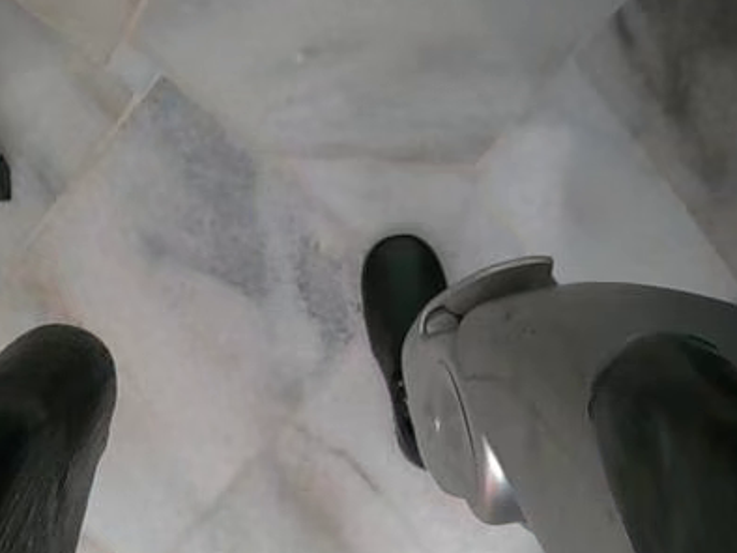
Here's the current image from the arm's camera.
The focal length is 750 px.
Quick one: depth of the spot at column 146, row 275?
59.9 cm
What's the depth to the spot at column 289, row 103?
59.5 cm
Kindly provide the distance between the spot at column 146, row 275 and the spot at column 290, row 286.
11.7 cm
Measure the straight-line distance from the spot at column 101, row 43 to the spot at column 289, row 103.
15.5 cm
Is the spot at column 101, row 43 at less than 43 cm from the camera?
no
